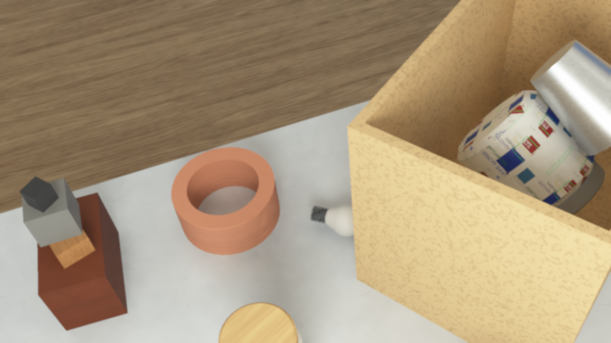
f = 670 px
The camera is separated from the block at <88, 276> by 60.9 cm.
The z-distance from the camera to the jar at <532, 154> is 54.7 cm.
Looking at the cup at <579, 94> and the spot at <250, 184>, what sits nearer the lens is the cup at <579, 94>.
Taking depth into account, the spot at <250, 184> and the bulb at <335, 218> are 11.7 cm apart.
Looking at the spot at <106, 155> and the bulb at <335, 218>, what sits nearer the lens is the bulb at <335, 218>.
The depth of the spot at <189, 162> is 71.9 cm.
